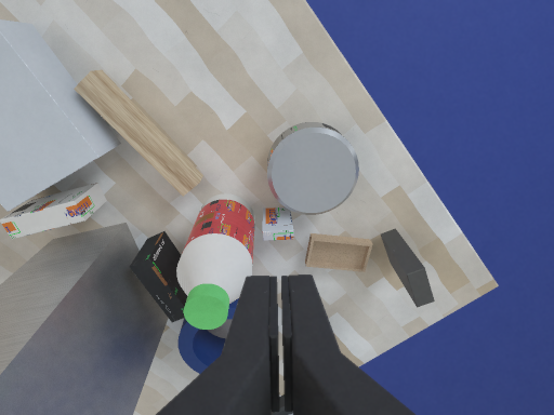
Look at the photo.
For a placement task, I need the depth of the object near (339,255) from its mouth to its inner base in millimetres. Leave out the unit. 8
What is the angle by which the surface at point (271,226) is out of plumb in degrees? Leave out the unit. 2
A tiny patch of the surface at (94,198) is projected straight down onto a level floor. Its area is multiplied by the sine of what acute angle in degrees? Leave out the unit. 0
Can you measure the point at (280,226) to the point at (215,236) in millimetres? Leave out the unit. 73
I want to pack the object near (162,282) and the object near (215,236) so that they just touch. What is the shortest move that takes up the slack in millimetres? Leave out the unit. 36
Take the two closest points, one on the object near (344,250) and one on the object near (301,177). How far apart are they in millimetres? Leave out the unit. 37
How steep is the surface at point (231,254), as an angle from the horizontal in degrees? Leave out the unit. 60
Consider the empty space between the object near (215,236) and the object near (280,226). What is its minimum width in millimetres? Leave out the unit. 9
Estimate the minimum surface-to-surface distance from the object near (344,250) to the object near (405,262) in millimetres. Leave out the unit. 12
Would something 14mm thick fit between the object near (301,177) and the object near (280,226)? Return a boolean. False
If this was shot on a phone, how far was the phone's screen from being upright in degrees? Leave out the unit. 66
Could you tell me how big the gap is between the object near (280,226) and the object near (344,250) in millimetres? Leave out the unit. 32
